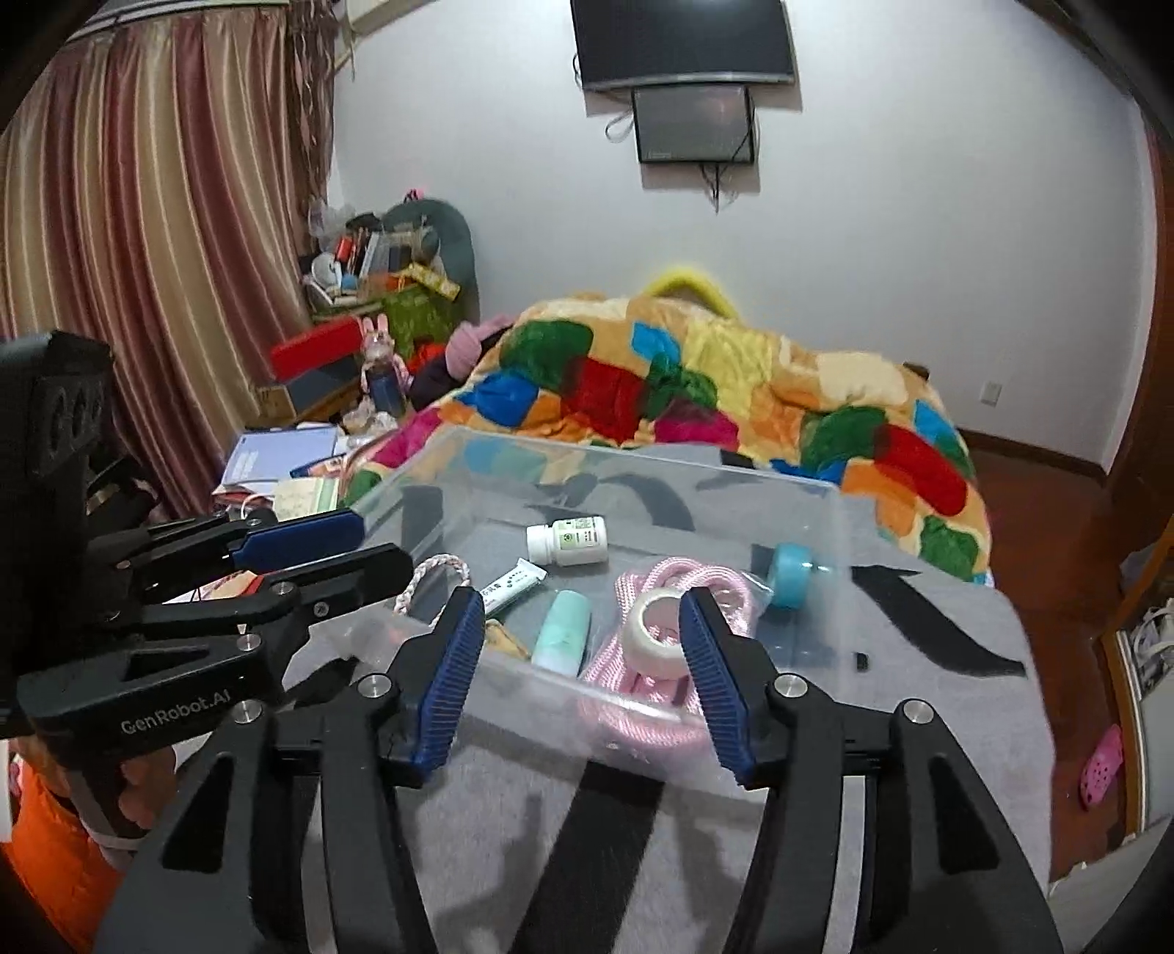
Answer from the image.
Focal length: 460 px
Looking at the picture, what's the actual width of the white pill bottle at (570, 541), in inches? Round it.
1 in

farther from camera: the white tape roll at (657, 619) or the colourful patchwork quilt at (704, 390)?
the colourful patchwork quilt

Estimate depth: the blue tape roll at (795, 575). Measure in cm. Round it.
23 cm

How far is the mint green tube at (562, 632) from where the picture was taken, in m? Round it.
0.23 m

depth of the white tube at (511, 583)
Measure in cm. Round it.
27 cm

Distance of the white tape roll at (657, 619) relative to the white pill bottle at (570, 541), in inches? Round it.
4 in

